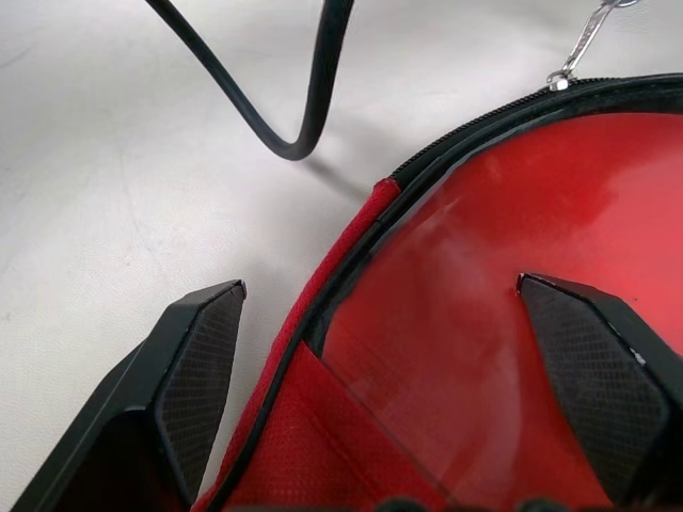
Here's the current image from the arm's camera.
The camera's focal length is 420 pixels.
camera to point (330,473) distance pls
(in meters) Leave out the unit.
0.080
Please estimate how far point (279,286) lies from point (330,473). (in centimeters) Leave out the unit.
5.4
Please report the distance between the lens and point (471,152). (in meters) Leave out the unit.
0.115
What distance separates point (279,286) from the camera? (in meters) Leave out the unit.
0.120
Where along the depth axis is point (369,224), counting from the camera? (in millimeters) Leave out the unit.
105
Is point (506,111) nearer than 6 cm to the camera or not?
No
